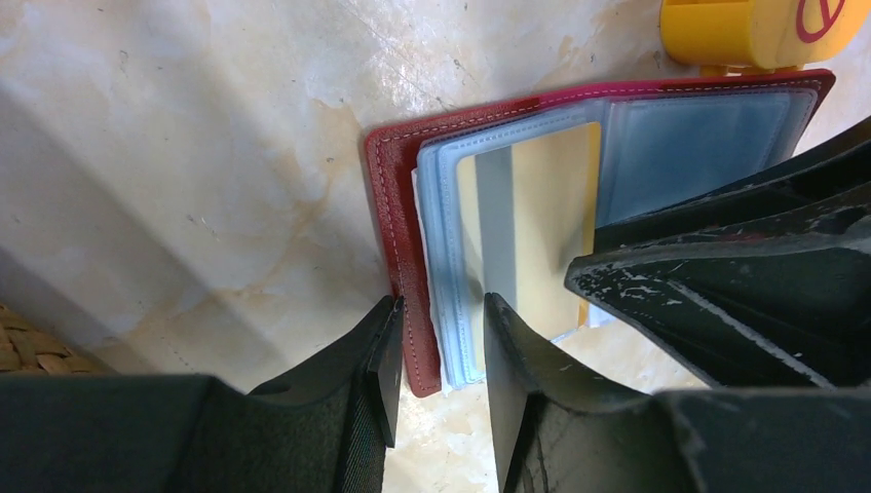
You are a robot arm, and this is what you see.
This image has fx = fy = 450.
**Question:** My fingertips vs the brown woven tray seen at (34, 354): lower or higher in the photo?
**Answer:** higher

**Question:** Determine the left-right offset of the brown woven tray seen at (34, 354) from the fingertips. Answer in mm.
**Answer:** 89 mm to the left

